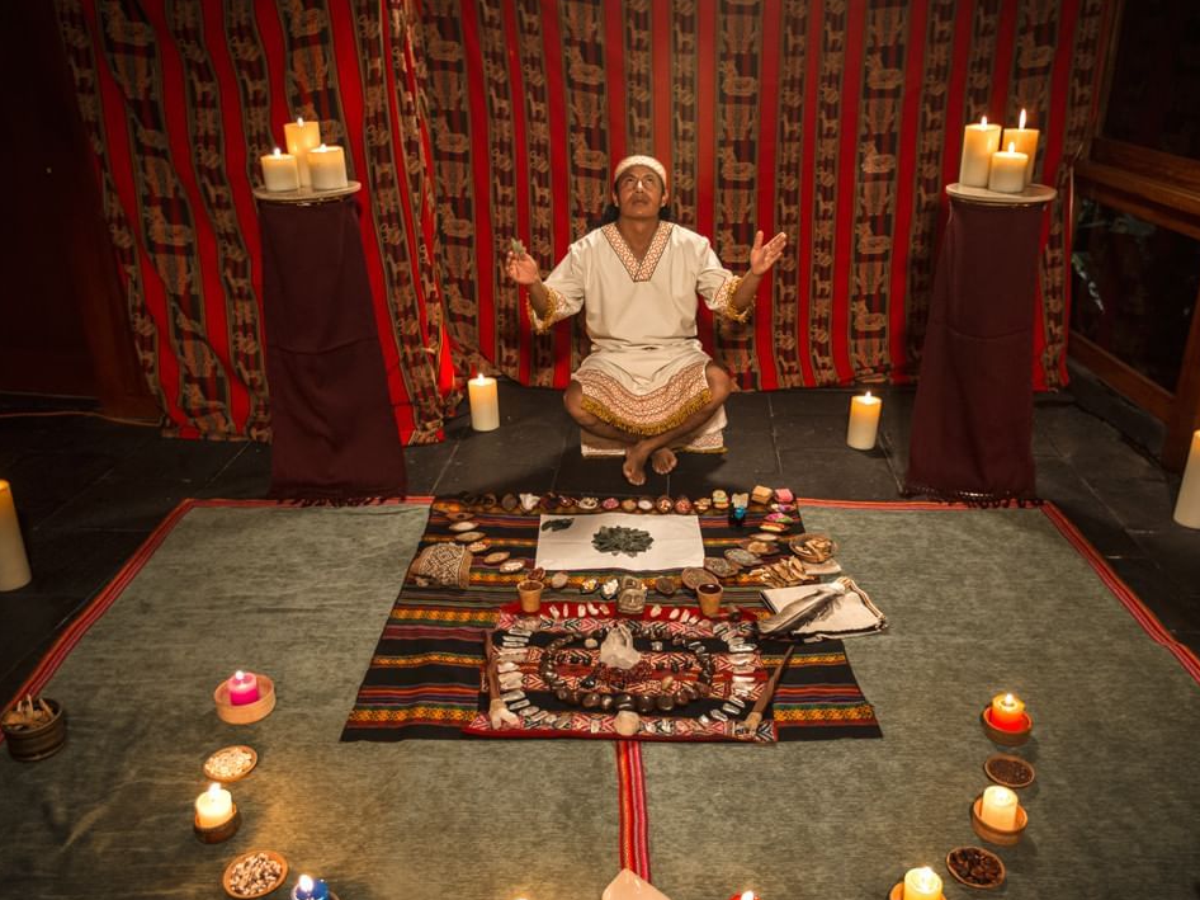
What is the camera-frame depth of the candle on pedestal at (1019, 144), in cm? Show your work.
Opposite edges: (1024, 108), (1023, 189)
True size across the view ≈ 25.1 cm
Apparent size = √((1024 - 1023)² + (189 - 108)²) = 81 px
Focal length ≈ 1000 px
Depth = focal length · true size / apparent size = 1000 · 25.1 / 81 = 309.9 cm
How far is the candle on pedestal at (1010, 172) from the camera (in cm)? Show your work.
Opposite edges: (1011, 143), (1011, 194)
True size across the view ≈ 15.5 cm
Apparent size = 194 - 143 = 51 px
Depth = focal length · true size / apparent size = 1000 · 15.5 / 51 = 303.9 cm
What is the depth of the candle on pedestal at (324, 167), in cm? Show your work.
Opposite edges: (325, 144), (325, 191)
True size across the view ≈ 14.3 cm
Apparent size = 191 - 144 = 47 px
Depth = focal length · true size / apparent size = 1000 · 14.3 / 47 = 304.3 cm
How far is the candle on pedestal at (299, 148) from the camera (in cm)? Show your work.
Opposite edges: (300, 117), (308, 190)
True size across the view ≈ 22.6 cm
Apparent size = √((308 - 300)² + (190 - 117)²) = 73 px
Depth = focal length · true size / apparent size = 1000 · 22.6 / 73 = 309.6 cm
